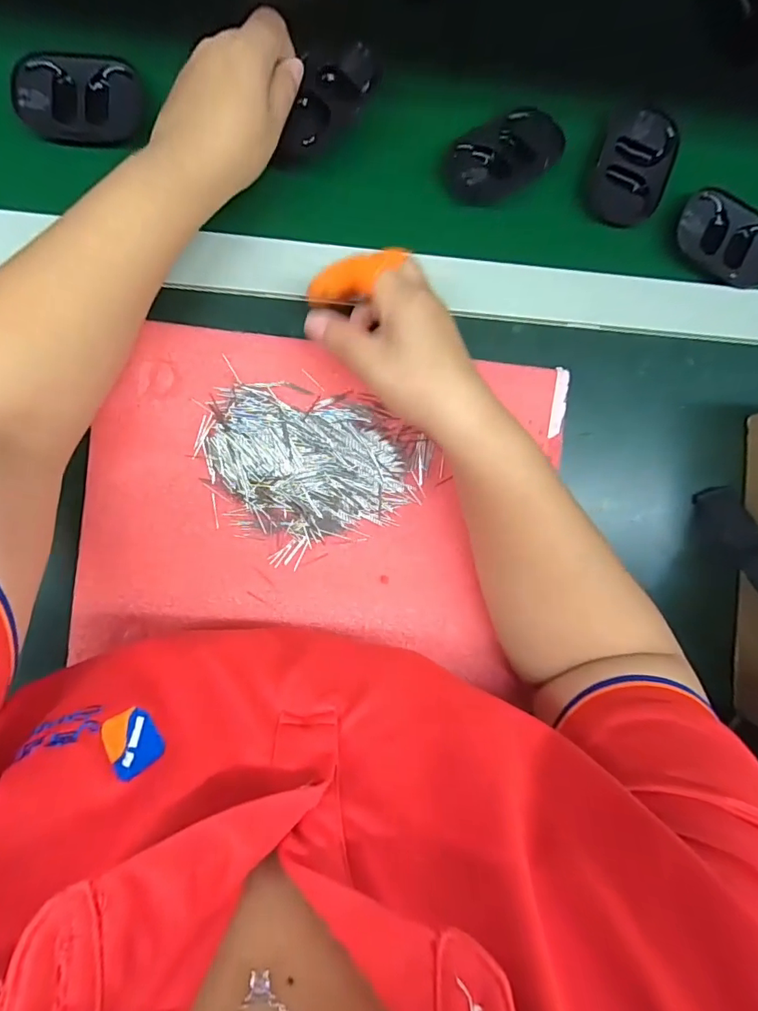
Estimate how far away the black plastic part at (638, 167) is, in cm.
39.1
